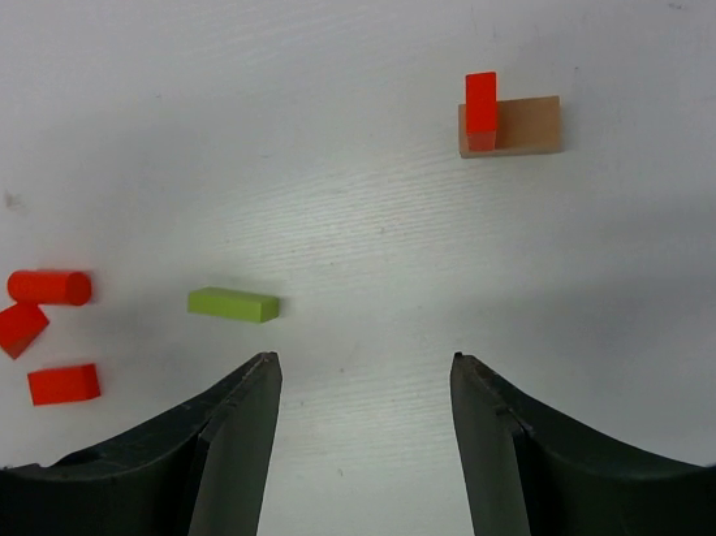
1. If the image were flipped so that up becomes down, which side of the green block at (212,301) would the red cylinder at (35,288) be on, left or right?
Left.
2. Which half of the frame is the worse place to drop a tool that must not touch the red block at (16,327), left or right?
Left.
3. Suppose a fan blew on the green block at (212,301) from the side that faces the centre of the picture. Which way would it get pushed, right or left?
Left.
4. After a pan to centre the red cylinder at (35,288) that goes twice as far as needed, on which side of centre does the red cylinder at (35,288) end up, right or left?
Right.
